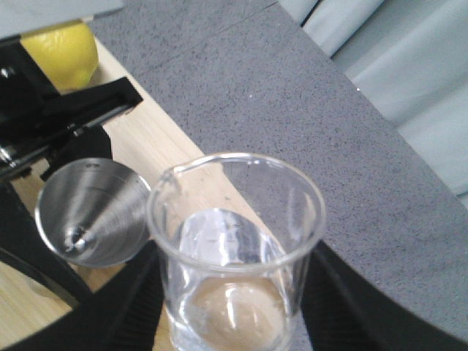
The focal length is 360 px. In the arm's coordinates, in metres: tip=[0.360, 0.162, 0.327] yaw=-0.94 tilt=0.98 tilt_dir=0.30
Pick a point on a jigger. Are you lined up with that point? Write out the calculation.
Jigger: at (91, 202)
Going straight down, the gripper lands at: (224, 274)
Error right in the picture ~ -0.046 m
Error up in the picture ~ 0.037 m
Picture right, in the arm's axes = (cos(yaw), sin(yaw)) = (cos(-0.94), sin(-0.94)) = (0.590, -0.808)
Picture up, in the arm's axes = (-sin(yaw), cos(yaw)) = (0.808, 0.590)
Move = error right * picture right + error up * picture up = -0.046 * (0.590, -0.808) + 0.037 * (0.808, 0.590) = (0.003, 0.059) m
New position = tip + move = (0.360, 0.162) + (0.003, 0.059) = (0.363, 0.221) m
Distance to move = sqrt(0.003**2 + 0.059**2) = 0.059 m
Lined up (within 0.02 m)? 0.059 >= 0.02, so no
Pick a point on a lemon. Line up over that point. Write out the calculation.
Lemon: at (62, 49)
Going straight down, the gripper lands at: (224, 274)
Error right in the picture ~ -0.084 m
Error up in the picture ~ 0.180 m
Picture right, in the arm's axes = (cos(yaw), sin(yaw)) = (cos(-0.94), sin(-0.94)) = (0.590, -0.808)
Picture up, in the arm's axes = (-sin(yaw), cos(yaw)) = (0.808, 0.590)
Move = error right * picture right + error up * picture up = -0.084 * (0.590, -0.808) + 0.180 * (0.808, 0.590) = (0.096, 0.174) m
New position = tip + move = (0.360, 0.162) + (0.096, 0.174) = (0.456, 0.336) m
Distance to move = sqrt(0.096**2 + 0.174**2) = 0.199 m
Already lined up (within 0.02 m)? 0.199 >= 0.02, so no
